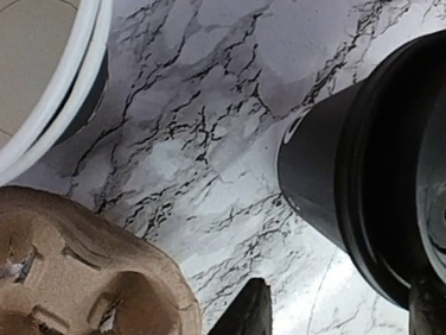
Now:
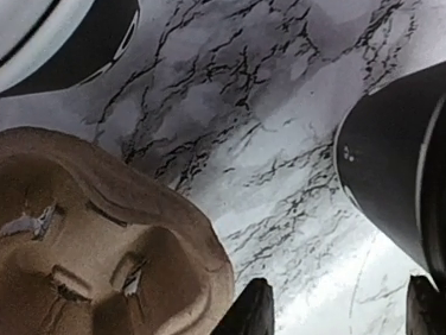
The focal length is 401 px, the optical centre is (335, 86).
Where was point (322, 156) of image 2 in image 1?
[274, 203]
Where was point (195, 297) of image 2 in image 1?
[167, 332]
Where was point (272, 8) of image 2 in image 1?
[227, 71]
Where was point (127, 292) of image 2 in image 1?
[103, 329]
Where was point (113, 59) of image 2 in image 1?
[87, 122]
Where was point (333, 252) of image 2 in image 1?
[288, 288]
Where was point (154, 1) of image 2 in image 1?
[120, 65]
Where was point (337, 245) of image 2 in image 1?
[291, 282]
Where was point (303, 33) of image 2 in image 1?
[255, 94]
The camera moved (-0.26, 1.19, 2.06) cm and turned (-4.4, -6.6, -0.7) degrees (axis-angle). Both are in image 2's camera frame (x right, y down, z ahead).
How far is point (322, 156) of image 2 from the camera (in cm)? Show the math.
Match in image 1: (274, 203)
Lens distortion: too large to triangulate
Depth by eye ≈ 17.8 cm
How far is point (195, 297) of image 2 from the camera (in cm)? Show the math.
Match in image 1: (167, 332)
Lens distortion: too large to triangulate
Depth by eye ≈ 12.0 cm
